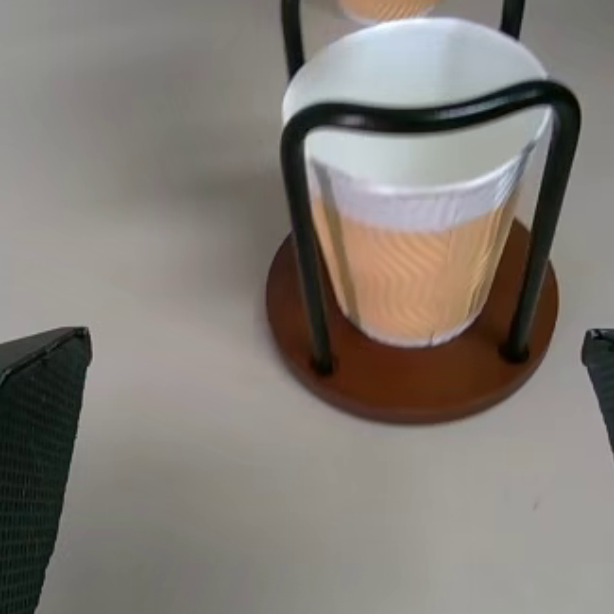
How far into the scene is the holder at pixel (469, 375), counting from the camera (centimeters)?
About 25.1 cm
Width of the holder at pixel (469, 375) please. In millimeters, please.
About 74 mm
